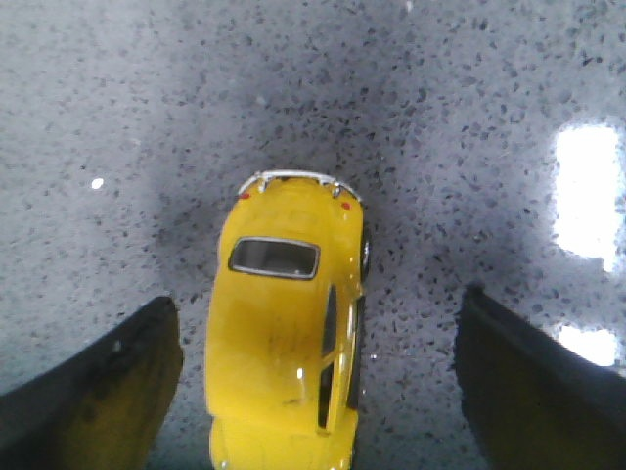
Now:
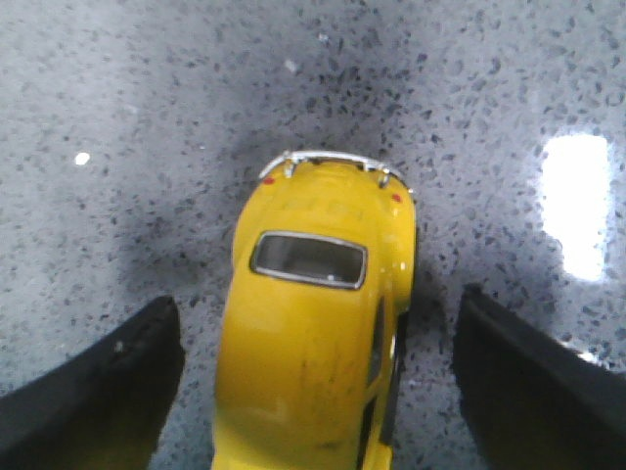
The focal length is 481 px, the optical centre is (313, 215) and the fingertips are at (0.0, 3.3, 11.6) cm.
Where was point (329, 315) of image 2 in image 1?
[290, 300]
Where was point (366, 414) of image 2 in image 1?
[323, 378]
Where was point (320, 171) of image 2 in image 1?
[286, 186]
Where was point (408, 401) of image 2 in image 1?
[370, 373]
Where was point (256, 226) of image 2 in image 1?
[235, 234]
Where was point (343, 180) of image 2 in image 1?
[303, 193]
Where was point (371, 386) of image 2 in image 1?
[327, 356]
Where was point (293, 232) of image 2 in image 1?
[263, 237]
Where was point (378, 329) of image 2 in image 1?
[330, 310]
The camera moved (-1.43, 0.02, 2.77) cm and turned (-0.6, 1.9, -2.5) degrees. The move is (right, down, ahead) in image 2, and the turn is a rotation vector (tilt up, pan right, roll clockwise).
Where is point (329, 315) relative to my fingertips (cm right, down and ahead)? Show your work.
Same point in image 1: (290, 300)
Lens distortion: small
Without the rotation = (290, 300) rotated by (0.6, -1.9, 2.5) degrees = (270, 294)
Parallax in x = 270 - 329 = -59 px
Pixels from centre = 270 - 313 = -43 px
Depth = (focal length · move right - pixels from centre · move ahead) / parallax = (481 · (-1.43) - (-43) · 2.77) / (-59) = (-687.83 - (-119.11)) / (-59) = -568.72 / (-59) = 9.6 cm
Right of the camera = (x - centre x) · depth / focal length = (329 - 313) · 9.6 / 481 = 0.3 cm
Down from the camera = (y - centre y) · depth / focal length = (315 - 215) · 9.6 / 481 = 2.0 cm
Offset = (right, down, depth) - fingertips = (0.3, 2.0, 9.6) - (0.0, 3.3, 11.6) = (0.3, -1.3, -2.0) cm
Between the fingers? no
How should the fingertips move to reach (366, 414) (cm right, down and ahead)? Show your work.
Same point in image 1: (323, 378)
Lens distortion: small
Without the rotation = (323, 378) rotated by (0.6, -1.9, 2.5) degrees = (300, 372)
Parallax in x = 300 - 366 = -66 px
Pixels from centre = 300 - 313 = -13 px
Depth = (focal length · move right - pixels from centre · move ahead) / parallax = (481 · (-1.43) - (-13) · 2.77) / (-66) = (-687.83 - (-36.01)) / (-66) = -651.82 / (-66) = 9.9 cm
Right of the camera = (x - centre x) · depth / focal length = (366 - 313) · 9.9 / 481 = 1.1 cm
Down from the camera = (y - centre y) · depth / focal length = (414 - 215) · 9.9 / 481 = 4.1 cm
Offset = (right, down, depth) - fingertips = (1.1, 4.1, 9.9) - (0.0, 3.3, 11.6) = (1.1, 0.8, -1.7) cm
Between the fingers? yes
